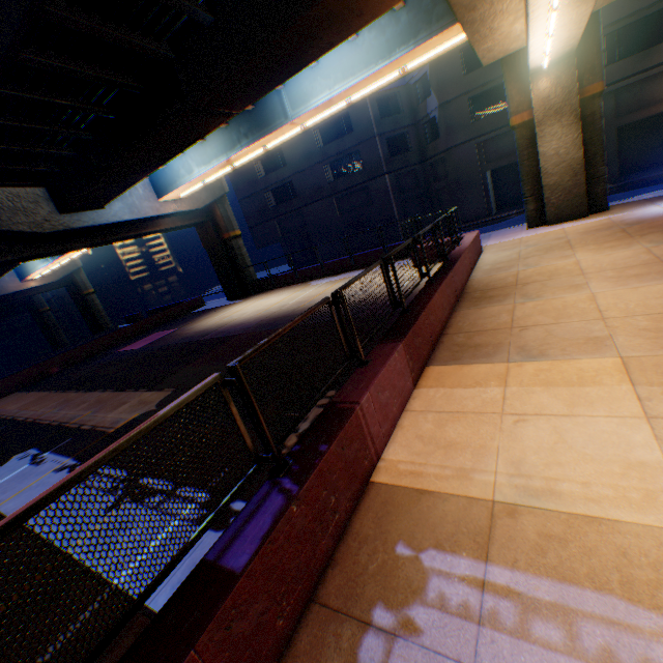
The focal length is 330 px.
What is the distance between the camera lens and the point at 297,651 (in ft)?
9.21

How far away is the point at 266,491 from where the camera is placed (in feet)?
10.9

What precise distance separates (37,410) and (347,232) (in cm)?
2626

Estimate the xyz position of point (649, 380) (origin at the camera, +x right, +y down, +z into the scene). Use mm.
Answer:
(4213, 653, 4398)

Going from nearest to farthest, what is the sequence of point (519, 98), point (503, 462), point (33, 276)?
point (503, 462)
point (519, 98)
point (33, 276)

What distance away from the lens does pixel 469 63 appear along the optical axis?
23.2 m

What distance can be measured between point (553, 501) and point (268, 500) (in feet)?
9.25

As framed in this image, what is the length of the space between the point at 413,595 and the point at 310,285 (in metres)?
19.3

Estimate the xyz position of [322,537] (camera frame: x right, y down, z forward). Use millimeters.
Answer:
(-91, 2126, 3428)

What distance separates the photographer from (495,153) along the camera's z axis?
24531 millimetres

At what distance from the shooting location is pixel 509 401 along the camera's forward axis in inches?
193

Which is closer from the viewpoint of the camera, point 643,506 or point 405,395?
point 643,506

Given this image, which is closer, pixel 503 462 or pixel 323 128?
pixel 503 462

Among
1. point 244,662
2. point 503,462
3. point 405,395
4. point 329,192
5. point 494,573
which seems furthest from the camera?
point 329,192

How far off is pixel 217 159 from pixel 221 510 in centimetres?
1785

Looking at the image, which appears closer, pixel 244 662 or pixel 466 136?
pixel 244 662

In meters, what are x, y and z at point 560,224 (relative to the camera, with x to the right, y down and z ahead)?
(10.22, -4.78, 14.77)

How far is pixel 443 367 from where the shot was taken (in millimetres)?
6418

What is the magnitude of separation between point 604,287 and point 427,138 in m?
25.4

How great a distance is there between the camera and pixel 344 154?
1147 inches

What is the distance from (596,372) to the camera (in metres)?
4.88

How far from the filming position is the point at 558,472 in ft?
11.7

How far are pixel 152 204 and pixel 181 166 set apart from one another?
10.7ft
